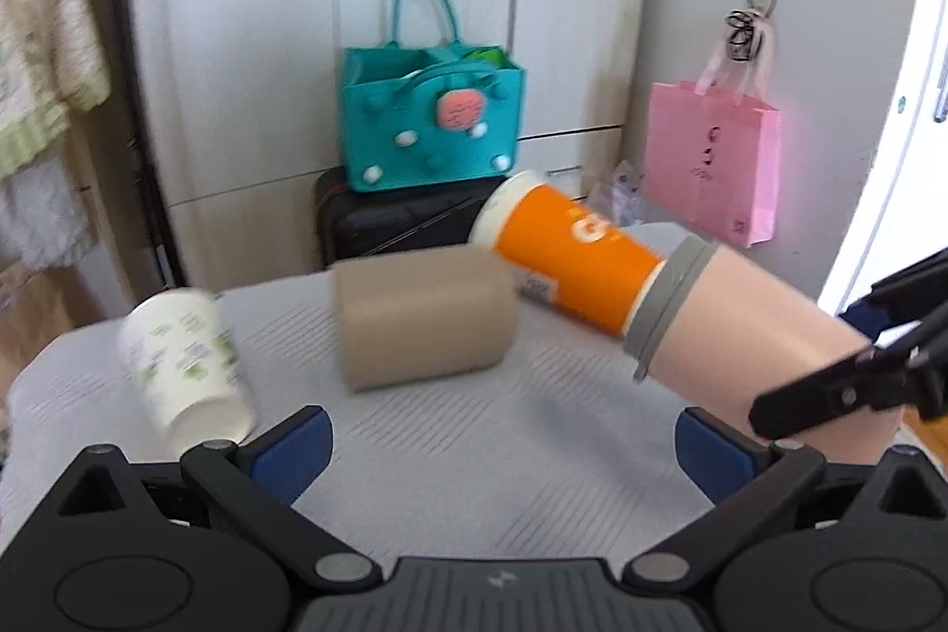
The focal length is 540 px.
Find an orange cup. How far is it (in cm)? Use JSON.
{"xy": [570, 258], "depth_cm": 36.1}
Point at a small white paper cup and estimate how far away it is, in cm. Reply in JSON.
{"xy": [176, 343], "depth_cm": 25.5}
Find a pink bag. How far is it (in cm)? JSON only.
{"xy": [714, 140], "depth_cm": 93.4}
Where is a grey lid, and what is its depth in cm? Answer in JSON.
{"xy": [690, 258], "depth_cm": 20.6}
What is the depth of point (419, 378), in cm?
32.0
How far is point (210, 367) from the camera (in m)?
0.26
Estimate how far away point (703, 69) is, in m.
1.01
